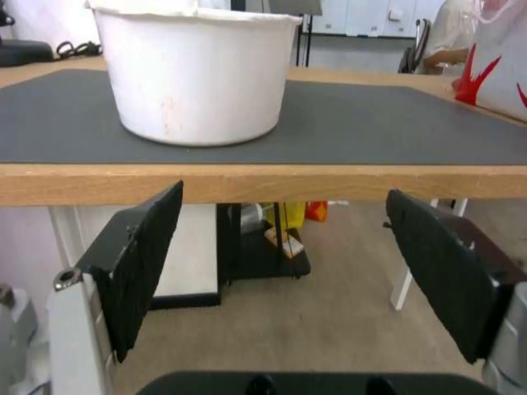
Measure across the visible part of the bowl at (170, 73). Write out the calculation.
Actual size ≈ 18.8 cm
Edge pixels: (108, 73), (287, 73)
Size in the image = 287 - 108 = 179 px
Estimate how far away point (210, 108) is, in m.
0.259
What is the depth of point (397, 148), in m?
0.325
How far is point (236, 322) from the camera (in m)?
1.117
